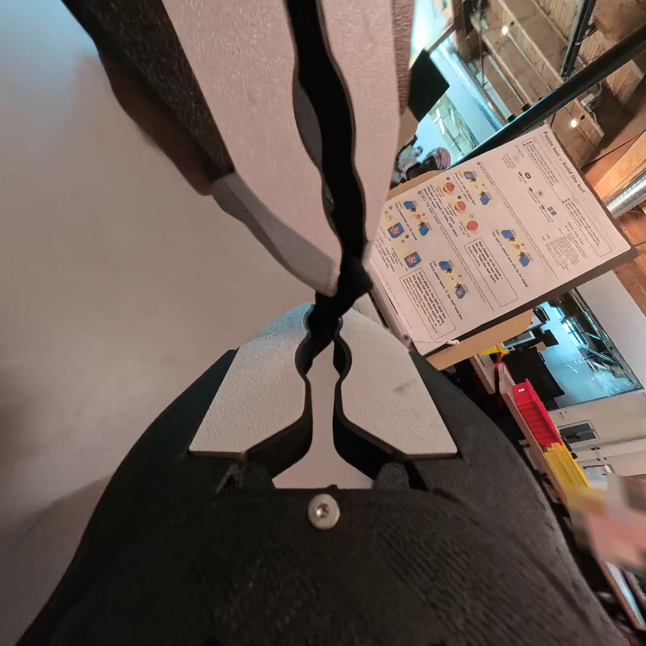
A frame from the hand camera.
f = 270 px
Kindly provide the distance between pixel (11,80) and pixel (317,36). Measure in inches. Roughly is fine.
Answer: About 15 inches.
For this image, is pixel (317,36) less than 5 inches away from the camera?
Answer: Yep.
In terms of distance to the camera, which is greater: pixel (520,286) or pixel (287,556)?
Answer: Pixel (520,286).
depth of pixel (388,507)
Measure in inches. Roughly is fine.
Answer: About 2 inches.
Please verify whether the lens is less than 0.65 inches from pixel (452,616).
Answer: Nope.
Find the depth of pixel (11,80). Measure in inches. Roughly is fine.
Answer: About 10 inches.
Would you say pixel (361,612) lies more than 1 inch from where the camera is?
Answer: Yep.
